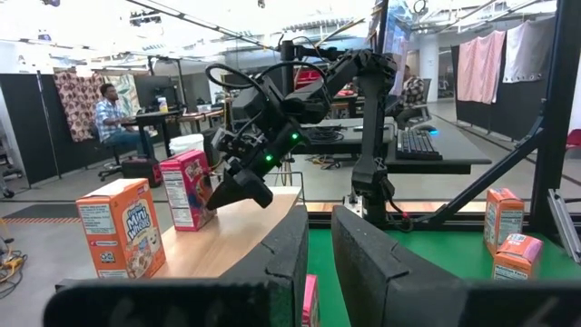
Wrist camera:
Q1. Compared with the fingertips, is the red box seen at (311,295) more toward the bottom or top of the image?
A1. bottom

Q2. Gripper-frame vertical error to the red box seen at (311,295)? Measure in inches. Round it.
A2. down 8

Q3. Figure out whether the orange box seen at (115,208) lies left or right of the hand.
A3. left

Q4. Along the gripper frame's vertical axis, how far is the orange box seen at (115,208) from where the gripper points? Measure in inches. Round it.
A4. down 4

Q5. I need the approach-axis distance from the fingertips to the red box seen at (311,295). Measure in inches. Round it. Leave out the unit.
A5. 7

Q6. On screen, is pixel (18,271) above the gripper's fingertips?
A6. no

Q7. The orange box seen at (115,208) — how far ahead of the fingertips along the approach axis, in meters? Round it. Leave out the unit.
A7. 0.19

